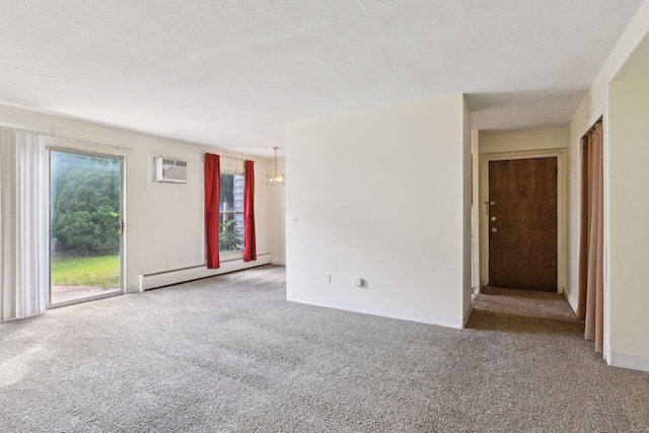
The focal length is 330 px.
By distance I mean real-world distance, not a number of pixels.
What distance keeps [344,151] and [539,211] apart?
3.31 metres

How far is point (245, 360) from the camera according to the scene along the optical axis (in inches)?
111

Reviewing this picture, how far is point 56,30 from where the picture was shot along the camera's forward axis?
225 cm

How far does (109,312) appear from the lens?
13.6ft

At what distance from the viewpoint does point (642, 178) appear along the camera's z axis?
2561 millimetres

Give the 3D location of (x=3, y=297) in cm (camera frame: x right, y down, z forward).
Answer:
(-369, 93, 385)

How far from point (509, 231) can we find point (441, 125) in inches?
108

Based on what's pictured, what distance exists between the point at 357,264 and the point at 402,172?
1.23 meters

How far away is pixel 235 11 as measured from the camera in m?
2.03

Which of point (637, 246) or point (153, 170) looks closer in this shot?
point (637, 246)

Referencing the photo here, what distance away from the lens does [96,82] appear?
3164mm

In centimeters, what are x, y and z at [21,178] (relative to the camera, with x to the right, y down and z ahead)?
(-359, -44, 397)

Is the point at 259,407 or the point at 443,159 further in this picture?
the point at 443,159

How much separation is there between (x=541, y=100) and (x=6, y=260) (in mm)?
6320

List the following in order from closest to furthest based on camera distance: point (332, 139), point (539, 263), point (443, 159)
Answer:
point (443, 159)
point (332, 139)
point (539, 263)

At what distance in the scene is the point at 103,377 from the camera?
8.30 ft

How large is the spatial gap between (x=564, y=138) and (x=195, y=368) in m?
5.59

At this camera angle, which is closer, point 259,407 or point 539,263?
point 259,407

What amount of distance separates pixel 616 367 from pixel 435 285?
1553 millimetres

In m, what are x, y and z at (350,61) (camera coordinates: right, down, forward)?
(0.21, -1.26, 2.72)

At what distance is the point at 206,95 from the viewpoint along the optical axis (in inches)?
139

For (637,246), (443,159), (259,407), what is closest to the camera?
(259,407)

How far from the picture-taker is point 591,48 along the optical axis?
2.49 m
